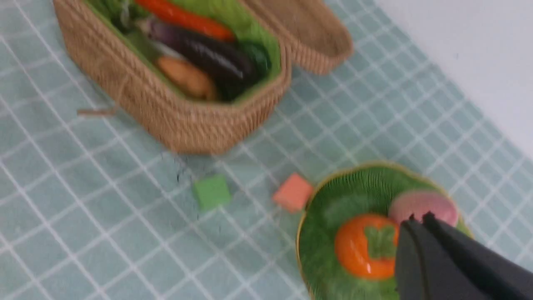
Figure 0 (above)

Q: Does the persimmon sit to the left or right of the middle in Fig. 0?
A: Right
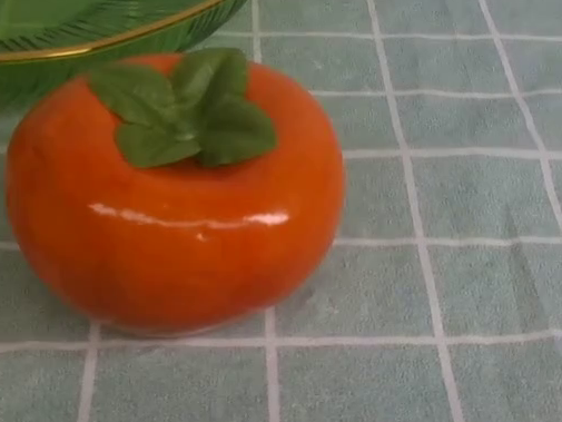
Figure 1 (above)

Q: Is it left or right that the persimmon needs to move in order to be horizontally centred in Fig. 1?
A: Right
